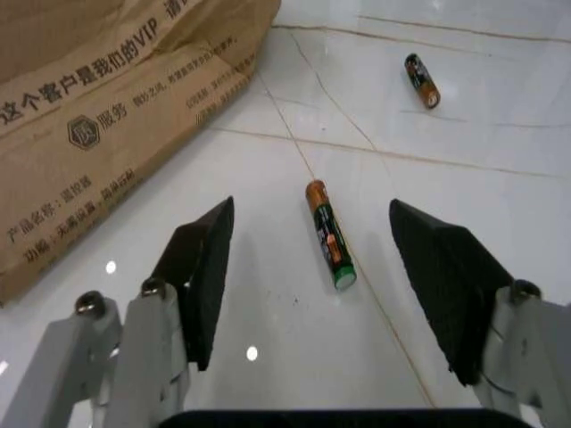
<question>How far is it from the small battery near column 329, row 234 over to the spot at pixel column 148, row 76? (Unit: centimetres)</question>
<answer>11.7</answer>
<question>distance the cardboard near column 107, row 117 and the spot at pixel column 95, row 18
(Unit: centimetres)</question>
<answer>4.6</answer>
<question>Say how far the spot at pixel column 49, row 348 is from the spot at pixel column 424, row 61. (Unit: centimetres)</question>
<answer>25.7</answer>
<question>What's the distance to the small battery near column 329, row 234 from the camera position? (Unit: centimetres)</question>
<answer>12.8</answer>
<question>What's the straight distance from the spot at pixel column 44, row 214 over to the spot at pixel column 111, row 118? (Unit: centimetres)</question>
<answer>4.5</answer>
